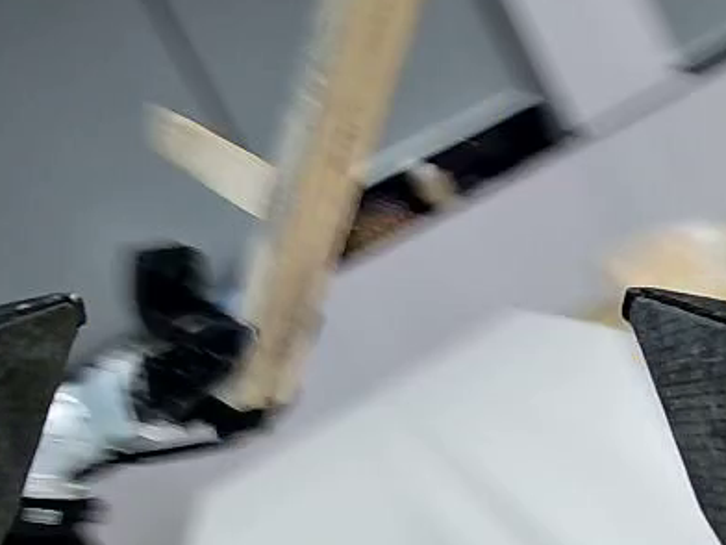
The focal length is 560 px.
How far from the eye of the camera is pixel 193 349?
0.990 feet

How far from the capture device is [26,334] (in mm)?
78

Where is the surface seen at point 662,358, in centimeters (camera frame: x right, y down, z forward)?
(4.8, 1.4, 9.1)

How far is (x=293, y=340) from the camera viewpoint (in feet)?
1.053

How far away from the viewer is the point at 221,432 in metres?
0.343

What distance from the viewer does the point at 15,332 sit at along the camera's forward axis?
0.075 meters

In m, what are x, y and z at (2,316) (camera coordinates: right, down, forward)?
(-0.049, 0.006, 0.074)

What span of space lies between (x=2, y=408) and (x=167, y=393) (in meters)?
0.256

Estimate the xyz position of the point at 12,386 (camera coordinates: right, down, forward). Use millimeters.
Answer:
(-48, 16, 75)

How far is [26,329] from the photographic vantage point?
0.258 ft

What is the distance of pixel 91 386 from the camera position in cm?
35.6

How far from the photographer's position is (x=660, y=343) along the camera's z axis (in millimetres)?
91

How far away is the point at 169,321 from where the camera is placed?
30.9 cm
